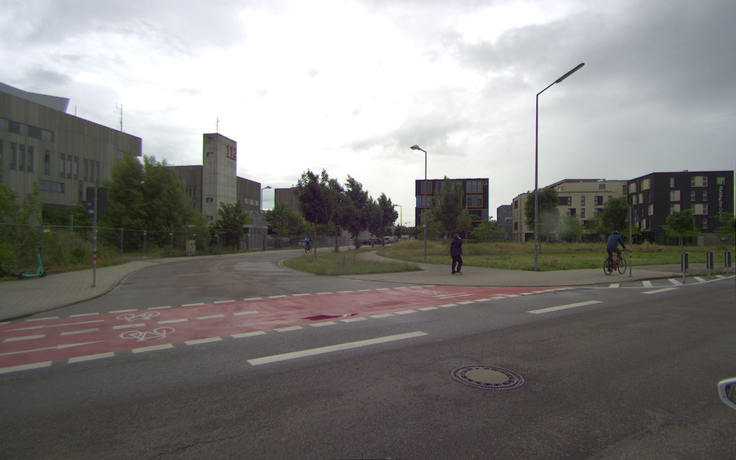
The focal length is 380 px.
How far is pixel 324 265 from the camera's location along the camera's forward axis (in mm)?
17943

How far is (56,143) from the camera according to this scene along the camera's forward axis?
68.5 meters

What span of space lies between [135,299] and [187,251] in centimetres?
2382

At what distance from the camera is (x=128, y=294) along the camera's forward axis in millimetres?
10276

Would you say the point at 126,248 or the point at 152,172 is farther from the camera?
the point at 152,172

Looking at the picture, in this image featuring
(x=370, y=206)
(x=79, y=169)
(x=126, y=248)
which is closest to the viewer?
(x=126, y=248)

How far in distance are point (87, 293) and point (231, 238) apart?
30.9 m

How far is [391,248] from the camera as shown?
3908cm

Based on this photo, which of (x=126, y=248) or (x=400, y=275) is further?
(x=126, y=248)

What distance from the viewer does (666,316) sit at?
24.4 ft

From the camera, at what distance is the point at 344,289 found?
11086 millimetres

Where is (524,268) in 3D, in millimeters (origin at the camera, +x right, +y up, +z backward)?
(7218, -1621, -17699)

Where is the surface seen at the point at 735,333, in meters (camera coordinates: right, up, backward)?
(5.87, -1.56, -6.07)

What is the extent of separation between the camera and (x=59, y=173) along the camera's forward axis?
227 ft

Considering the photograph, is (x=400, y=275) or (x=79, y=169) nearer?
(x=400, y=275)

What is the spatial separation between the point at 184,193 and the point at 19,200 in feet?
63.0

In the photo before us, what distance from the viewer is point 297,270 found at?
17511mm

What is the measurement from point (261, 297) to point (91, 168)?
85.6 meters

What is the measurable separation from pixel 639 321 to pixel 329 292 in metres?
7.02

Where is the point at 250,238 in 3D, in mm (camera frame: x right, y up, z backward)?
(-17003, -749, -53418)

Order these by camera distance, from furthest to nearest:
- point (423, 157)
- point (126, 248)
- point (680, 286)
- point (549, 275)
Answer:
point (126, 248)
point (423, 157)
point (549, 275)
point (680, 286)

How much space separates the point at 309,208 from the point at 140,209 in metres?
15.2

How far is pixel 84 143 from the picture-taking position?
2904 inches
